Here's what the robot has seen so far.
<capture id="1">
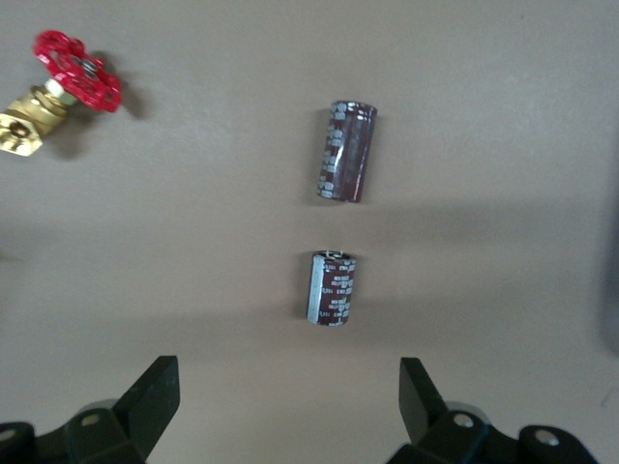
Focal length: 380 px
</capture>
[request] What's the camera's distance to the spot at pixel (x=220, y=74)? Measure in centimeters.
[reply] 25.0
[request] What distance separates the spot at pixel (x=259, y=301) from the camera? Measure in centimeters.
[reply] 27.8
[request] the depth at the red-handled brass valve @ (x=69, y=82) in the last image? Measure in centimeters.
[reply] 20.7
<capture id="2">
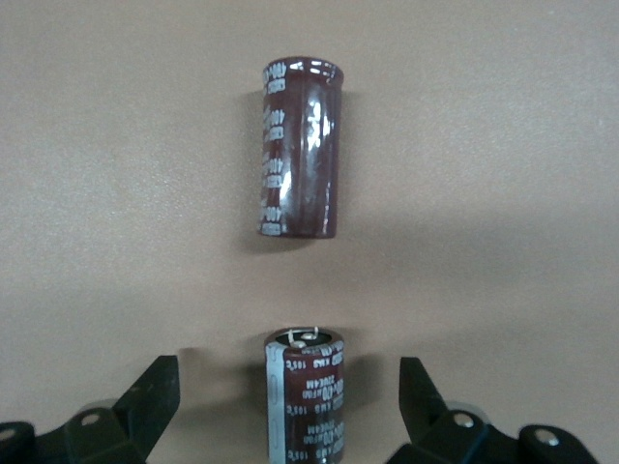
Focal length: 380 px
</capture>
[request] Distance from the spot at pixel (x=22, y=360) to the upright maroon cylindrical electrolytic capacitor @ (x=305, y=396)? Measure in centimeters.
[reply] 11.7
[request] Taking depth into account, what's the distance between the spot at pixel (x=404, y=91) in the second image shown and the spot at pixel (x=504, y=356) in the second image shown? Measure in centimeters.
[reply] 12.3
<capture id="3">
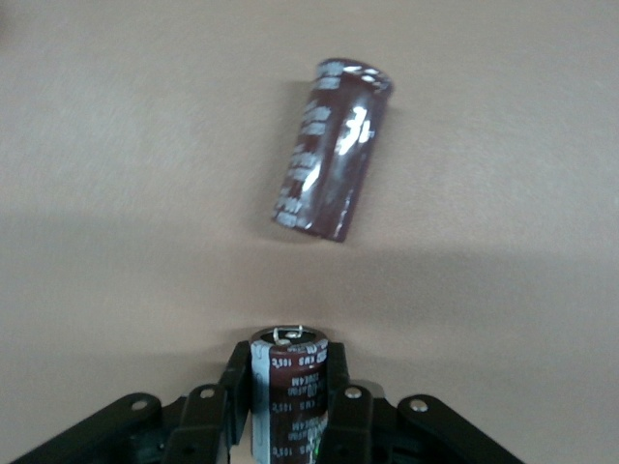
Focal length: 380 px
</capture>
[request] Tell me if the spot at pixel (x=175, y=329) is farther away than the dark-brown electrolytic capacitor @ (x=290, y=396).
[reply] Yes
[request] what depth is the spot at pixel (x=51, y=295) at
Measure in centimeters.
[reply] 15.1
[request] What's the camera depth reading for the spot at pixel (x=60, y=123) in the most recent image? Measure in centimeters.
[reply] 14.6
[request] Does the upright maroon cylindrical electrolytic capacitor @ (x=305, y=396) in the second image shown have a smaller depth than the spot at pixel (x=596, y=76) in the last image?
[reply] Yes
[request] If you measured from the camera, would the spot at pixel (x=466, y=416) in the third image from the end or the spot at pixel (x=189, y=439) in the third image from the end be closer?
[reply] spot at pixel (x=466, y=416) in the third image from the end
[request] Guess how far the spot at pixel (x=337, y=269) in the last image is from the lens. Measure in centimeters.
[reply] 16.0
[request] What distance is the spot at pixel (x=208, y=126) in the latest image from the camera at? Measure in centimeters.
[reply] 15.1
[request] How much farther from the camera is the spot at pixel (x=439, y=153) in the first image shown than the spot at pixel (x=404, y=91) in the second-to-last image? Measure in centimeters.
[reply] 10.5
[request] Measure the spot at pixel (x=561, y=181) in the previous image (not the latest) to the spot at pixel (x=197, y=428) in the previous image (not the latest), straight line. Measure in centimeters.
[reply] 18.9
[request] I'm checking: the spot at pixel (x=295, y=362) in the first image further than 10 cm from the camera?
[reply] Yes
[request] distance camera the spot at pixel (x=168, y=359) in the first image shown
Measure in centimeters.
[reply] 14.5
